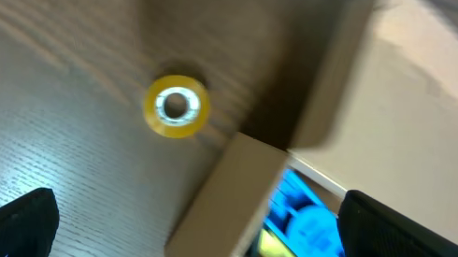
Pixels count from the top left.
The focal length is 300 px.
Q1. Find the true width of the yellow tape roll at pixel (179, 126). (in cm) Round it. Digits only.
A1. 6

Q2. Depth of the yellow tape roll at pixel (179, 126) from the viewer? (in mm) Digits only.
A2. 272

